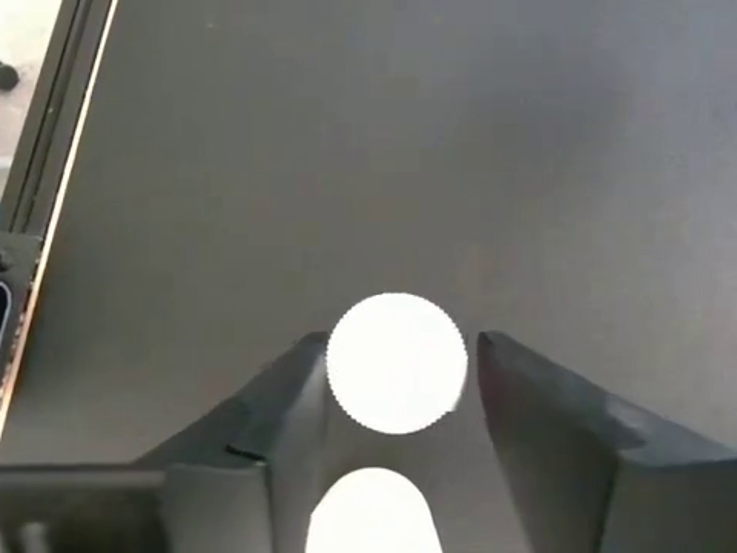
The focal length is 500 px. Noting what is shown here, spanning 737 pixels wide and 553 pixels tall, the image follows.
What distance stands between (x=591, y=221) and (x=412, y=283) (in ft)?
0.204

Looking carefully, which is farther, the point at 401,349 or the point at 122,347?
the point at 122,347

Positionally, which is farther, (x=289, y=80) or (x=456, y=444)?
(x=289, y=80)

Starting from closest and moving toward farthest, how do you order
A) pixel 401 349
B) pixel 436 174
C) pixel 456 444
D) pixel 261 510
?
pixel 261 510 → pixel 401 349 → pixel 456 444 → pixel 436 174

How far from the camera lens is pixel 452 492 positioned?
0.146 meters

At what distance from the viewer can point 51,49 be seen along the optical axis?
19.0 cm

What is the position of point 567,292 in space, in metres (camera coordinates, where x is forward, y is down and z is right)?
(0.158, 0.005, 0.063)

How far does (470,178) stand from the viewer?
0.169m

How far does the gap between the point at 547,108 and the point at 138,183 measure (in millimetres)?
145

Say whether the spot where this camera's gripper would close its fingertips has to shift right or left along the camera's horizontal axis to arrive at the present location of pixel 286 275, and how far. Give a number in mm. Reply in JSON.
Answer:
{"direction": "left", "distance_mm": 37}

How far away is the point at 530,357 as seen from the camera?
90 mm

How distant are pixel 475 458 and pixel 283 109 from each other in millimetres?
133

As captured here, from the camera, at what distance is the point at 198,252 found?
0.168 meters

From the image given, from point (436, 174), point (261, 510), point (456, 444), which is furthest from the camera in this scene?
point (436, 174)

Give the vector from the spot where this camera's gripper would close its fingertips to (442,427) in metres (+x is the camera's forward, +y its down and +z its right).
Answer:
(0.041, 0.027, 0.012)

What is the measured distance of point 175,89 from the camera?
0.183 metres

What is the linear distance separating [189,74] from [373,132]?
0.073 meters

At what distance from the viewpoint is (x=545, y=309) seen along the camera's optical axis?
6.19 inches

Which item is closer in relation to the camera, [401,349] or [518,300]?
[401,349]

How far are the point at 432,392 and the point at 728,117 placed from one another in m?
0.154

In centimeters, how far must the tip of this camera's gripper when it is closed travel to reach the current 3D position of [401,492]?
5.5

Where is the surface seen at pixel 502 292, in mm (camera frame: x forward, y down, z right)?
(159, 5, 43)

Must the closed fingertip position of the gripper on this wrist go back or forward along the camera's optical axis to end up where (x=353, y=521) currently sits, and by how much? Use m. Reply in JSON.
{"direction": "forward", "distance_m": 0.032}

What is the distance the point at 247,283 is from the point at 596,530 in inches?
4.96

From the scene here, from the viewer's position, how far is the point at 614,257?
0.525ft

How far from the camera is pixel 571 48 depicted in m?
0.179

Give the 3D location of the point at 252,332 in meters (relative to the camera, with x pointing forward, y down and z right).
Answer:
(0.160, 0.018, -0.037)
